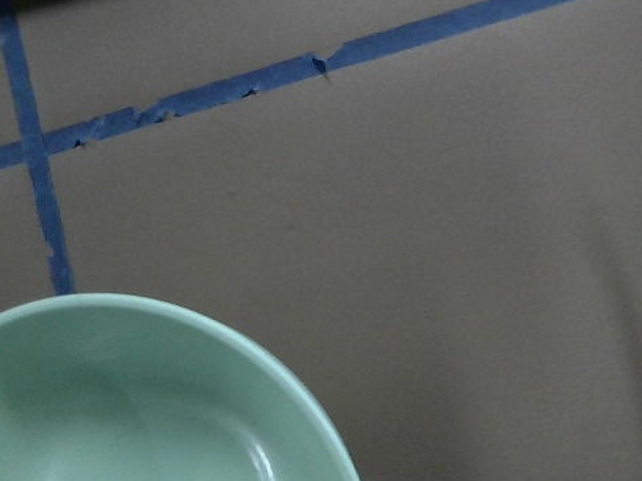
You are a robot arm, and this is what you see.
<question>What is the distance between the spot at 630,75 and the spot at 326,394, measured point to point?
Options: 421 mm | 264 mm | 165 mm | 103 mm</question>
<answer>165 mm</answer>
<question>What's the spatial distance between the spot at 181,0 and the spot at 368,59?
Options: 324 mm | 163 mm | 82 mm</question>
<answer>82 mm</answer>
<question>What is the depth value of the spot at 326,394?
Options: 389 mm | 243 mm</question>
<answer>243 mm</answer>
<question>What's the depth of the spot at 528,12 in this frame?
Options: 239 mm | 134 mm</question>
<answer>239 mm</answer>
